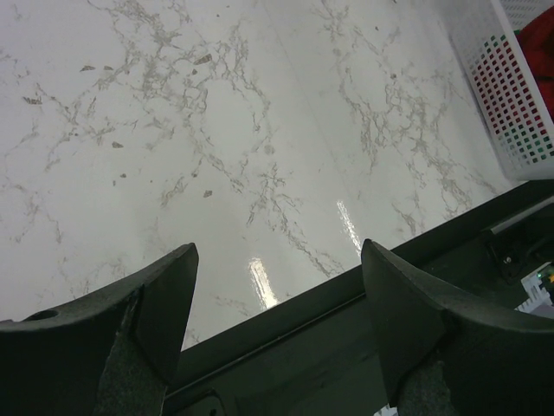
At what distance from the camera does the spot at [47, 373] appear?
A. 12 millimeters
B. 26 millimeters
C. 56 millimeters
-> C. 56 millimeters
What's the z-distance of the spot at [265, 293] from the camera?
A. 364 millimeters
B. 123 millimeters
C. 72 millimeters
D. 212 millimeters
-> A. 364 millimeters
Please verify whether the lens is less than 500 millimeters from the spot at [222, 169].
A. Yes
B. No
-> A. Yes
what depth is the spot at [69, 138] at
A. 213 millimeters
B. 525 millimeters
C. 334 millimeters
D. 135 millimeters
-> C. 334 millimeters
